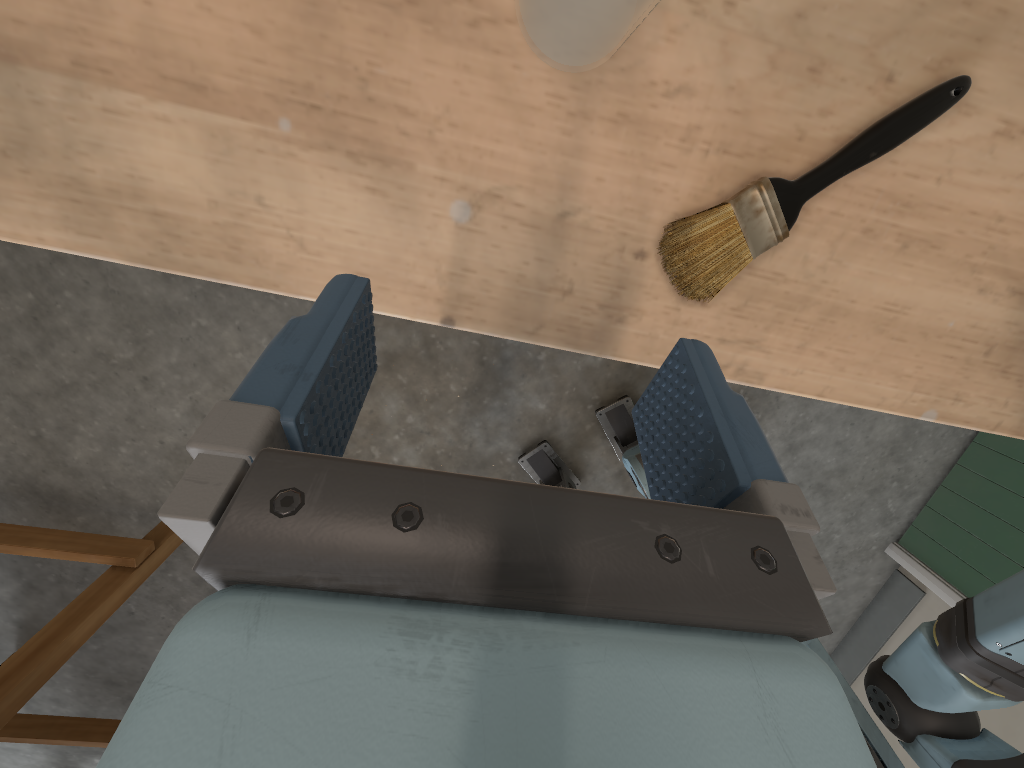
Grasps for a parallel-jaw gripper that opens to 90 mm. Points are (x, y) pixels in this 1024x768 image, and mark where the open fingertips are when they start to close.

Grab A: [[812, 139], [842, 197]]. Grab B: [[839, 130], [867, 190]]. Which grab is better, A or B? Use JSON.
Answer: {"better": "A", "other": "off_balance"}

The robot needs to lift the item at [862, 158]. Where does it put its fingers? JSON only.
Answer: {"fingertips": [[750, 166], [771, 255]]}

